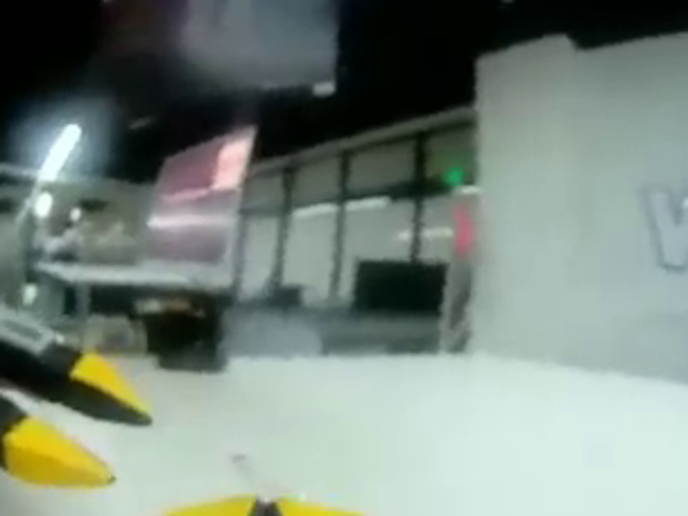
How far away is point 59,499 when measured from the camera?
0.217 m

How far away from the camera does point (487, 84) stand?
12.328 feet

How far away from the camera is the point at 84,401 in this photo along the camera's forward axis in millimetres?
209

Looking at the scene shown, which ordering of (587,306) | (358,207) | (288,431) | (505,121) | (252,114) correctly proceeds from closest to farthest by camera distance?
(288,431) < (252,114) < (587,306) < (505,121) < (358,207)

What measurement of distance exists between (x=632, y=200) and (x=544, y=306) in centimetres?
101.8

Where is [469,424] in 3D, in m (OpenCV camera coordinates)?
(0.155, 0.193, 0.535)

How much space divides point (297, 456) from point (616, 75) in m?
3.783

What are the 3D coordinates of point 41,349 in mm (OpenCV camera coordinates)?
(-159, 49, 216)

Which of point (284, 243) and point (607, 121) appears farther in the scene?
point (284, 243)

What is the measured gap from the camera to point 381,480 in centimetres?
34.0

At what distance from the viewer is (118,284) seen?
24.52 inches

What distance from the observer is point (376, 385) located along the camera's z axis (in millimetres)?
726

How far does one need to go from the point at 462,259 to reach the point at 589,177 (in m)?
1.199

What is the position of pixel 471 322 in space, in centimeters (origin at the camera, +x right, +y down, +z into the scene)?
(100.8, 48.9, 364.0)

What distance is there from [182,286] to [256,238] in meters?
4.951

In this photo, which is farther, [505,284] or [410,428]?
[505,284]

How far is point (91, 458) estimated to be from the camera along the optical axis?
18.0 cm

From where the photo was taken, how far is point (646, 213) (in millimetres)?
2897

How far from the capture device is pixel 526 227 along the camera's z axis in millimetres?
3474

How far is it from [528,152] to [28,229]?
4635 mm

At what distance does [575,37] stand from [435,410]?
3.776 metres

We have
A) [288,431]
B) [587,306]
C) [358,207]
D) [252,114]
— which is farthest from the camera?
[358,207]

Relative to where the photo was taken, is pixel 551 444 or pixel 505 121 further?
pixel 505 121
